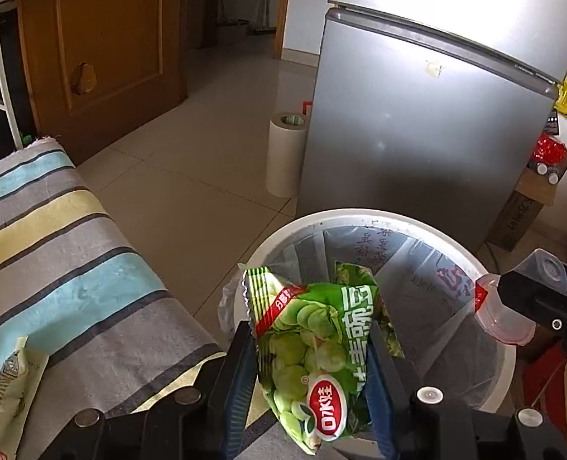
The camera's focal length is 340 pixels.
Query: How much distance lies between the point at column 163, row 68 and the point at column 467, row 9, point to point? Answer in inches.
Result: Close to 51.9 inches.
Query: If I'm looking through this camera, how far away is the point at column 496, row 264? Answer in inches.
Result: I'd estimate 37.4 inches.
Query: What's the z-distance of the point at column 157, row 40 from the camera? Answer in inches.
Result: Close to 49.6 inches.
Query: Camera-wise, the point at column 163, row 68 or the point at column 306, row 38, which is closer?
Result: The point at column 163, row 68 is nearer.
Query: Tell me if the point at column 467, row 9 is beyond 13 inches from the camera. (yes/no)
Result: yes
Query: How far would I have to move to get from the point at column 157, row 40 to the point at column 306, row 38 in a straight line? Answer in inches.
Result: They're about 51.7 inches apart.
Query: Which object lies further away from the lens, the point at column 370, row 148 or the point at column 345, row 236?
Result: It's the point at column 370, row 148.
